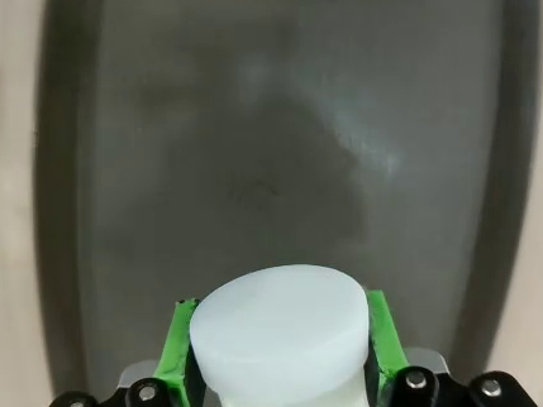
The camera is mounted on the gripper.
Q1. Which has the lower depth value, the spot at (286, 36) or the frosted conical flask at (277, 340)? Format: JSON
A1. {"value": "frosted conical flask at (277, 340)"}

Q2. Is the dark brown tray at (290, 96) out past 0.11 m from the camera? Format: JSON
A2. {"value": true}

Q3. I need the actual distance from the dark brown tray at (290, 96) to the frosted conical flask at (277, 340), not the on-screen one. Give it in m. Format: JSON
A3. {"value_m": 0.163}

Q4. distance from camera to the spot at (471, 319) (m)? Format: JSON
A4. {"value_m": 0.276}

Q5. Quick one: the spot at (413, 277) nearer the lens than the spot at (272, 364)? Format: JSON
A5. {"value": false}

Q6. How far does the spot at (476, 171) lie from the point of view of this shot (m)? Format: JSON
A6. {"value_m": 0.261}

